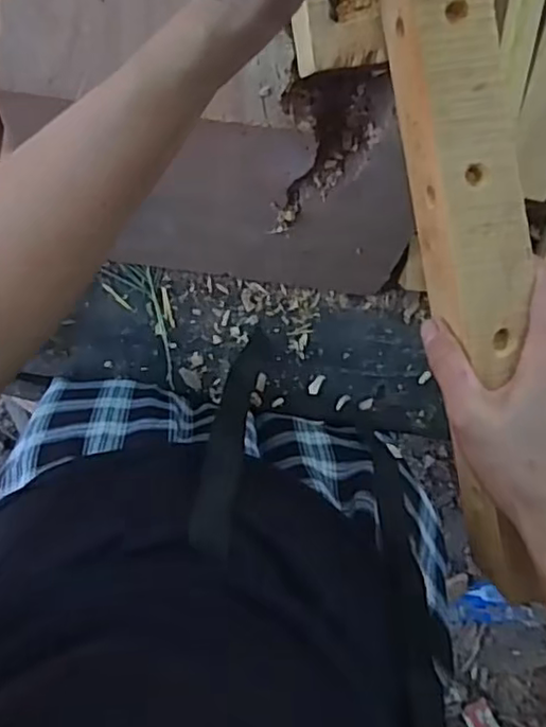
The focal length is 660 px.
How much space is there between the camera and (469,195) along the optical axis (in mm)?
344

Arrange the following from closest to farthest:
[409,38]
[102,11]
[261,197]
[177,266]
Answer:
[409,38]
[102,11]
[261,197]
[177,266]

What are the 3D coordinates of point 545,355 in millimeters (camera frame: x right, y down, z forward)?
(135, -8, 347)

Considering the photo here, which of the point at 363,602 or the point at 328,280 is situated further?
the point at 328,280

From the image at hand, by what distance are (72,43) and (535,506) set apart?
37.7cm

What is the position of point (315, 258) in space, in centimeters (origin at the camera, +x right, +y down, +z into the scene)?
(3.6, -9.5, 57.4)

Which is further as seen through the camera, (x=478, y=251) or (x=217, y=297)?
(x=217, y=297)

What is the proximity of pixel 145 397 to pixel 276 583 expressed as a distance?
26.6cm

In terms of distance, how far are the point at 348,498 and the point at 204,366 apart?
194 millimetres

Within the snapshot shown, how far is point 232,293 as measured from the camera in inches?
24.47

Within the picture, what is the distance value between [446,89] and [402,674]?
30.5 cm

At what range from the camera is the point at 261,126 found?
420mm

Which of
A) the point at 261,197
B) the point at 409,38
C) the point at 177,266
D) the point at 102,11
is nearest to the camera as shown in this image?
the point at 409,38

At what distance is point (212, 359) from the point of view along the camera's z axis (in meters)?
0.64

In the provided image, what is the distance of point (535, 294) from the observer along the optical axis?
35.6 cm

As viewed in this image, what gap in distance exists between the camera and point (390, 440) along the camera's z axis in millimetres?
669

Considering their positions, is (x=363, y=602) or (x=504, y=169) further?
(x=363, y=602)

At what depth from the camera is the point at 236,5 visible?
0.777 feet

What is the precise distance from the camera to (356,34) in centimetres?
36.8

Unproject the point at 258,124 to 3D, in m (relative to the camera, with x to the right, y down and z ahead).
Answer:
(-0.010, -0.160, 0.419)

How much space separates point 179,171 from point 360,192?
0.447 feet

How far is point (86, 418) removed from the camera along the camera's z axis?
20.11 inches

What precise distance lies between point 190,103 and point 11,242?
0.300 ft
